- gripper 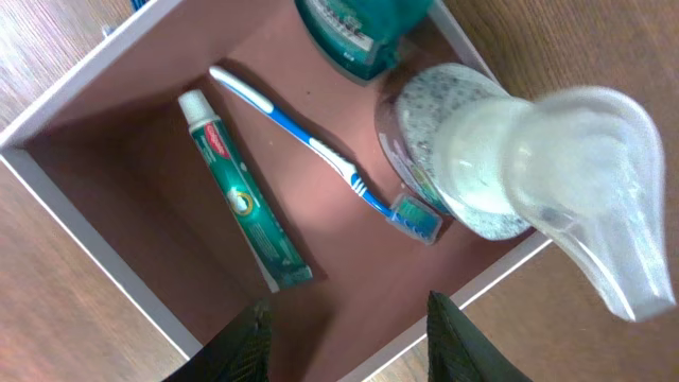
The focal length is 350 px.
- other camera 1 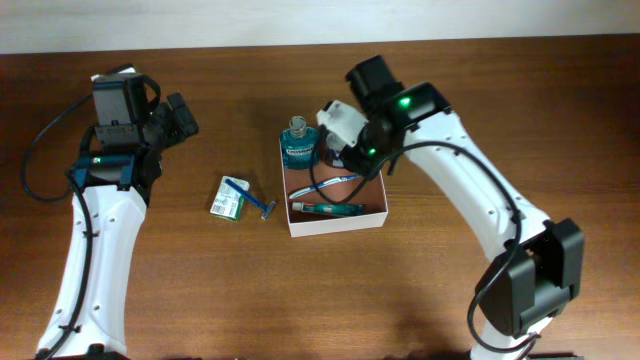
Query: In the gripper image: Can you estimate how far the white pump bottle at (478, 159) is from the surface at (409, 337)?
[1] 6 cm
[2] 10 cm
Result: 2
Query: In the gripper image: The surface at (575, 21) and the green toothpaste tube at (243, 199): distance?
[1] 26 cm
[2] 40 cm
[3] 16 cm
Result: 1
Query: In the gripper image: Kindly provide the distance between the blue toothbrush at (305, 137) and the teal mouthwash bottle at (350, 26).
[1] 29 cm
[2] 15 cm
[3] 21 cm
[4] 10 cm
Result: 4
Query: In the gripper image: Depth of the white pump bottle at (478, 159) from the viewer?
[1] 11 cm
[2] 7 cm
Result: 1
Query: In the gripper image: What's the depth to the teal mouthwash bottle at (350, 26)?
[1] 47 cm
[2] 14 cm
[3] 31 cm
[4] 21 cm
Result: 2
